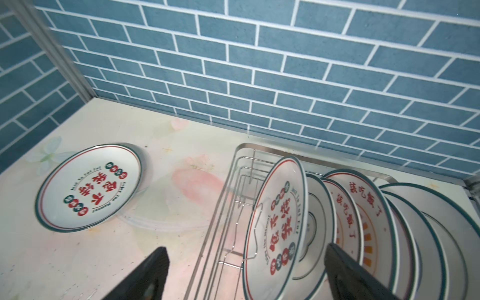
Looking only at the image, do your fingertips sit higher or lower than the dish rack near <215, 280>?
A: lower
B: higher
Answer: B
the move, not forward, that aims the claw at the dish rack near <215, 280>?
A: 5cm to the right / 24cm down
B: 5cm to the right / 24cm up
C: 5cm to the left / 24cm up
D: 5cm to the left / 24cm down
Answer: D
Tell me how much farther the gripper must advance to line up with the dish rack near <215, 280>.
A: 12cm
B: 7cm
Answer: A
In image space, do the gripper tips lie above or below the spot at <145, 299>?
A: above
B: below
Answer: A
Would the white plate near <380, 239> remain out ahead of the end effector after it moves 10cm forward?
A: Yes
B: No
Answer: B
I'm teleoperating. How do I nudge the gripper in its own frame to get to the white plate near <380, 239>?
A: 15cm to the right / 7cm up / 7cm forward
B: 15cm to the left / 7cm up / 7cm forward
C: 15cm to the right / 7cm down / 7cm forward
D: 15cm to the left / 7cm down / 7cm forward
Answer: C
